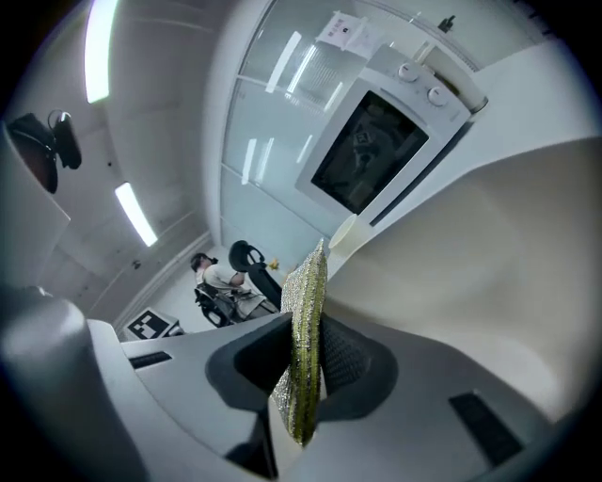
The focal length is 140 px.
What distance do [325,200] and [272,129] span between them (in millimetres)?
1300

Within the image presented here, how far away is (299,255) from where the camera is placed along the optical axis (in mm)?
2145

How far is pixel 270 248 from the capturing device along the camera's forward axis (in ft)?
7.772

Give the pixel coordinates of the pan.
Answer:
(488, 283)

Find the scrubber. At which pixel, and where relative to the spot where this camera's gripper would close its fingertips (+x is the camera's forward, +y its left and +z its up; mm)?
[306,311], offset (-15, -8, 4)

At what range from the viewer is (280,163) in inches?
54.10

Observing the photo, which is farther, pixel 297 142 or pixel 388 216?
pixel 297 142

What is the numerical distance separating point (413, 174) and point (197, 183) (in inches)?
118.35

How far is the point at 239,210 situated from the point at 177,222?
142.1 centimetres

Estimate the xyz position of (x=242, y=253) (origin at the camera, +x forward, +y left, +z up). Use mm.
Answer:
(735, 337, -73)

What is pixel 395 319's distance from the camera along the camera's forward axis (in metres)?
0.125

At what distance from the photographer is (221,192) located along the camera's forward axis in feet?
6.695

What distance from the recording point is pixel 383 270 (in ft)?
0.454

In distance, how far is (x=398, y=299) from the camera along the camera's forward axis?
12.7 cm

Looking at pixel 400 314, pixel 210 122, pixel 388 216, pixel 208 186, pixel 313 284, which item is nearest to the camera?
pixel 313 284

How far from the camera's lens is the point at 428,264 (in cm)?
10.7

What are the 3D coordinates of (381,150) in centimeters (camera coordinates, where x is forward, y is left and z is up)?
(26.5, -17.3, 20.3)

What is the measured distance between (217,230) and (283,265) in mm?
1639
